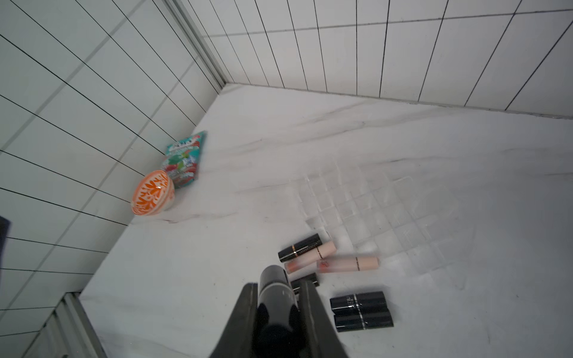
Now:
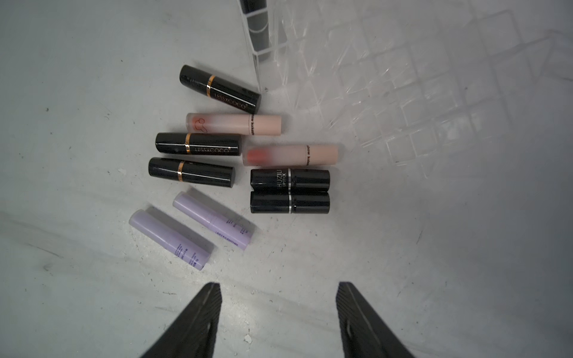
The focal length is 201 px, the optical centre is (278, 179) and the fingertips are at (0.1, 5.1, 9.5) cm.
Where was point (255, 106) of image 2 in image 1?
[318, 241]
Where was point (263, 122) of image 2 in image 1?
[324, 248]
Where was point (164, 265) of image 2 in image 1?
out of view
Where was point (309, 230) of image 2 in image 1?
[385, 343]
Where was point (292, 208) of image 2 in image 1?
[364, 324]
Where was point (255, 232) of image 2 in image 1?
[345, 350]
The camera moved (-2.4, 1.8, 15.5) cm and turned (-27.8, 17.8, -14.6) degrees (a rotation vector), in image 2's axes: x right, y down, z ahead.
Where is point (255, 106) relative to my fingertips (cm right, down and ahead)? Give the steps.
Match in image 1: (318, 241)
Lens distortion: small, but non-square pixels can throw off triangulation
Depth by eye ≈ 19.7 cm
Right of the camera ≈ -2.2 cm
Down from the camera ≈ -6.7 cm
Offset = (right, down, depth) − fingertips = (-2.2, -6.7, 19.7) − (0.1, 5.1, 9.5) = (-2.3, -11.8, 10.2) cm
Between the fingers? no
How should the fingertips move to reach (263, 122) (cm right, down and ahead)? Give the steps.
Match in image 1: (324, 248)
Lens distortion: small, but non-square pixels can throw off triangulation
Depth by eye ≈ 19.5 cm
Right of the camera ≈ -1.4 cm
Down from the camera ≈ -5.2 cm
Offset = (right, down, depth) − fingertips = (-1.4, -5.2, 19.5) − (0.1, 5.1, 9.5) = (-1.5, -10.3, 10.0) cm
Between the fingers? no
